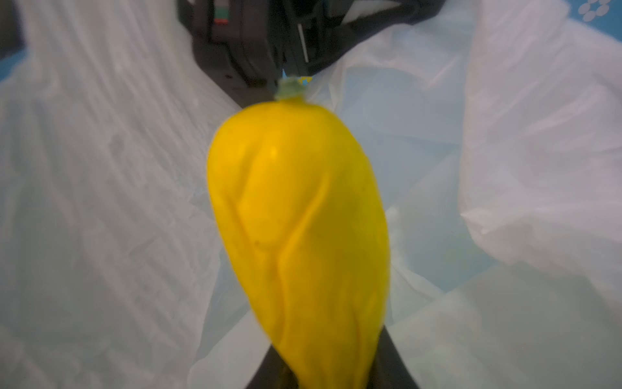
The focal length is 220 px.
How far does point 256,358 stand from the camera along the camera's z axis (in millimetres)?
280

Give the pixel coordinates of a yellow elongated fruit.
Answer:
(295, 219)

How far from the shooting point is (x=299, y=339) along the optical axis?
0.209ft

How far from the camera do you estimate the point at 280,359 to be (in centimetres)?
6.6
